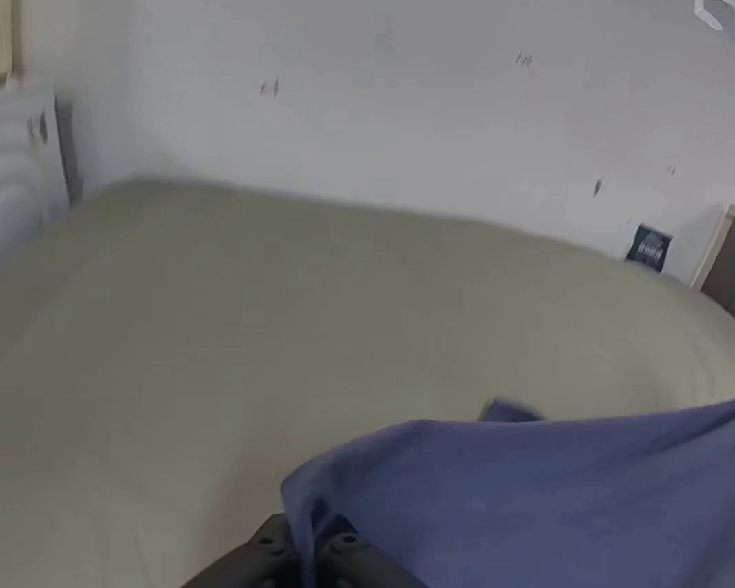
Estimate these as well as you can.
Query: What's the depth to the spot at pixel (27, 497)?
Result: Roughly 23.8 centimeters
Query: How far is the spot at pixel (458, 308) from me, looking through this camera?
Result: Roughly 63.5 centimeters
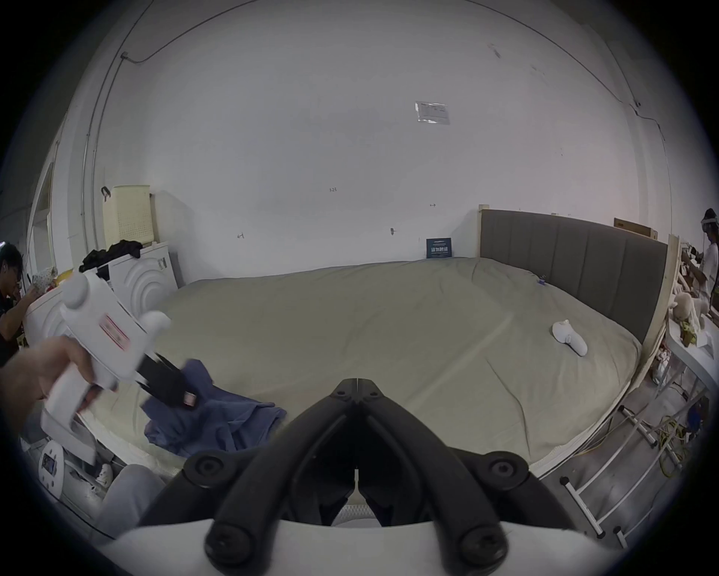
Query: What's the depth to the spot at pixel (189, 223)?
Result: Roughly 116.8 centimeters
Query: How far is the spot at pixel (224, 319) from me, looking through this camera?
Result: Roughly 67.4 centimeters
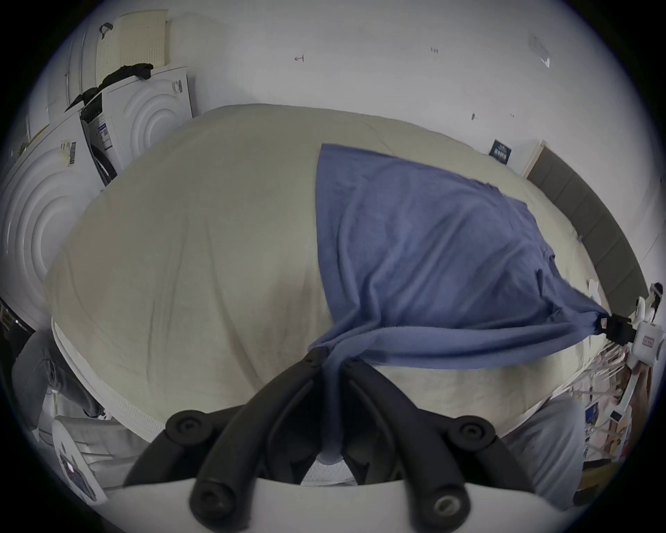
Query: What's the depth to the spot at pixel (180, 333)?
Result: Roughly 15.2 centimeters
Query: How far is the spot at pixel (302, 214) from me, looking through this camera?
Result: Roughly 25.8 centimeters
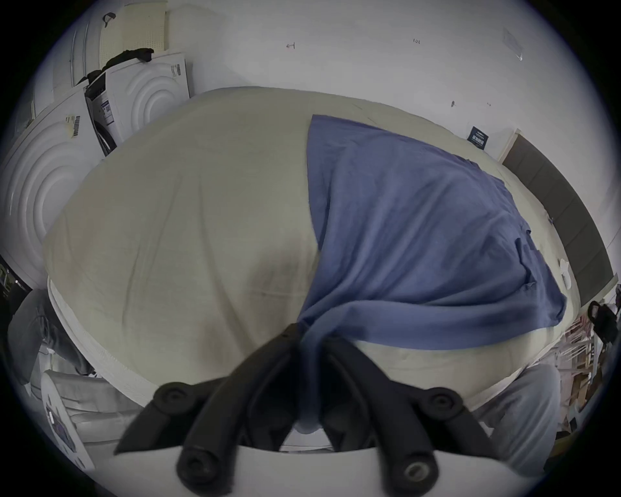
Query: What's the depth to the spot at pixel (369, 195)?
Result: Roughly 21.4 centimeters
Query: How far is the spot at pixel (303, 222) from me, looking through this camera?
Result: Roughly 18.3 centimeters
